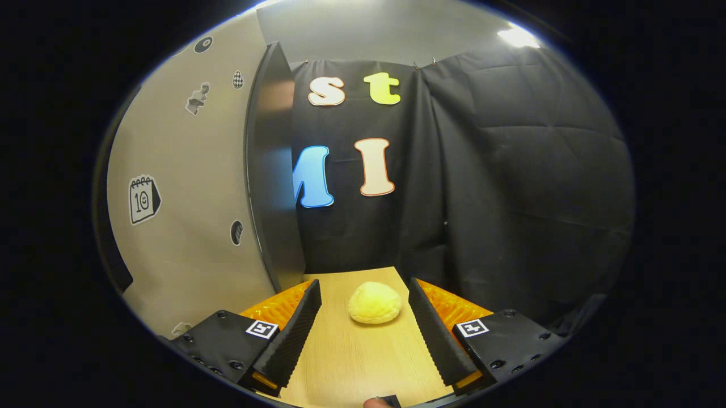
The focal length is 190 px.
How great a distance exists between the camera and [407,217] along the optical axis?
0.854 m

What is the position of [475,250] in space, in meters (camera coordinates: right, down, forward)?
(0.479, 0.207, 0.658)

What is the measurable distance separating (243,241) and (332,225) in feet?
1.790

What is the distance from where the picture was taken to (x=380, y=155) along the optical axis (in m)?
0.788

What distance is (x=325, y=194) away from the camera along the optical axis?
74.4 cm

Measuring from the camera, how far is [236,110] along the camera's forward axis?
0.204m

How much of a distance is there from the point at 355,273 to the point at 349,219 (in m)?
0.276

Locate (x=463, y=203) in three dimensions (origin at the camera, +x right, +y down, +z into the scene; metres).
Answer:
(0.430, -0.023, 0.709)

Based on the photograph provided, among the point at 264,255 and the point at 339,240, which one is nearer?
the point at 264,255

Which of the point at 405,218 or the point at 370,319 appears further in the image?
the point at 405,218

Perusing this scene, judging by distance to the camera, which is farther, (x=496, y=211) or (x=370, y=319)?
(x=496, y=211)

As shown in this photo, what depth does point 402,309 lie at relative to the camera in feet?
1.597

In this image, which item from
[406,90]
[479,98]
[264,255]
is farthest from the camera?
[406,90]

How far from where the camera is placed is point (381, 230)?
848 millimetres

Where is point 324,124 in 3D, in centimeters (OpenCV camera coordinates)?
(-17.5, -42.0, 71.7)

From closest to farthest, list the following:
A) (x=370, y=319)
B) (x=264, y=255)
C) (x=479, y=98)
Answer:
(x=264, y=255) < (x=370, y=319) < (x=479, y=98)

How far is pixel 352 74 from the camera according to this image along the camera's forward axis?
2.379ft

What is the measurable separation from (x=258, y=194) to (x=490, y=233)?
784 millimetres

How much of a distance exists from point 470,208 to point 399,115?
1.968 feet

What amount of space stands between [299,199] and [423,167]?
22.87 inches

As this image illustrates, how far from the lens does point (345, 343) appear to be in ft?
1.164

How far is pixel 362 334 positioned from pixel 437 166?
807 mm

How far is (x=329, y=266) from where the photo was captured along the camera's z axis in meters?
0.822
